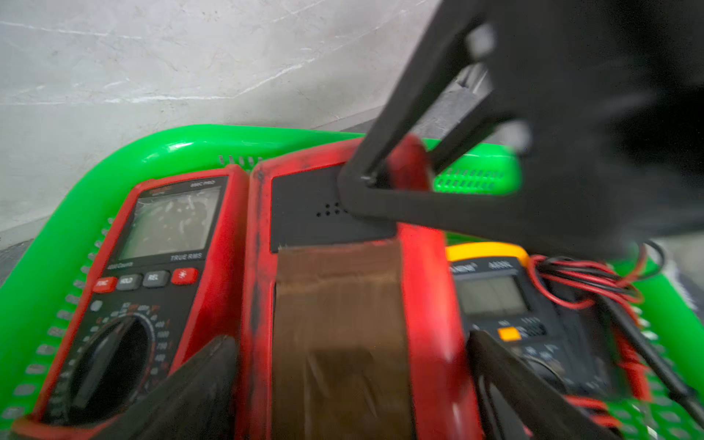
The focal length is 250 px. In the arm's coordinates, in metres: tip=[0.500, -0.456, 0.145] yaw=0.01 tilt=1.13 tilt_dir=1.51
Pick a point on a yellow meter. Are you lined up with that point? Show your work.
Yellow meter: pixel (491, 293)
Going straight down, the gripper lands at: (352, 349)
Gap right in the image ≈ 0.088 m
Gap up in the image ≈ 0.034 m
Image right, in the arm's axes = (cos(yaw), sin(yaw)) = (cos(0.01), sin(0.01)) = (1.000, 0.010)
Image up, in the arm's axes = (-sin(yaw), cos(yaw)) = (-0.010, 1.000)
Move = gap right × image right + gap up × image up = 0.088 × (1.000, 0.010) + 0.034 × (-0.010, 1.000) = (0.088, 0.035) m
Goal = tip + move = (0.500, -0.456) + (0.088, 0.035) = (0.588, -0.421) m
Length of the move = √(0.088² + 0.035²) = 0.095 m
Lined up (within 0.02 m)? 0.095 ≥ 0.02, so no
